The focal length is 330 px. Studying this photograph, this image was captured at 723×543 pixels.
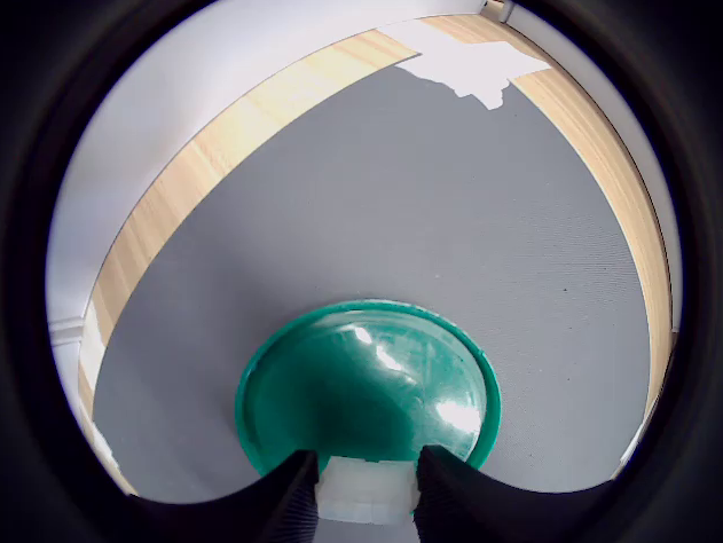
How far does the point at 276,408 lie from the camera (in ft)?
0.300

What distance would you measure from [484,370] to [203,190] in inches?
4.53

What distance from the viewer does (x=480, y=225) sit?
0.101 metres

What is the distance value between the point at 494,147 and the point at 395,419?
104mm

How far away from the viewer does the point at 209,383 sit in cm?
9.5

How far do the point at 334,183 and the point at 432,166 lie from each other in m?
0.034

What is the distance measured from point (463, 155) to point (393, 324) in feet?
0.211

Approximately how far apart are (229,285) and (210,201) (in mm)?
32

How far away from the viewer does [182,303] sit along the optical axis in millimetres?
98

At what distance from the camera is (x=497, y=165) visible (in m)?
0.104

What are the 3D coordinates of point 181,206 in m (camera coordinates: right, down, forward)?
(-0.069, -0.025, 0.101)

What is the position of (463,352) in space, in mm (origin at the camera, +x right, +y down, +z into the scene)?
(31, 24, 92)

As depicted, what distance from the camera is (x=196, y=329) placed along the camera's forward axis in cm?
9.7

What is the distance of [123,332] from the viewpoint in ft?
0.315

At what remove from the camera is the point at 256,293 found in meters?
0.099

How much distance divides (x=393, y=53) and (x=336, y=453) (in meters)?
0.164

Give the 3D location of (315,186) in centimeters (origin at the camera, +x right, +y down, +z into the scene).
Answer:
(-1.5, -2.8, 10.2)

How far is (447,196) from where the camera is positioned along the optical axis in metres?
0.102
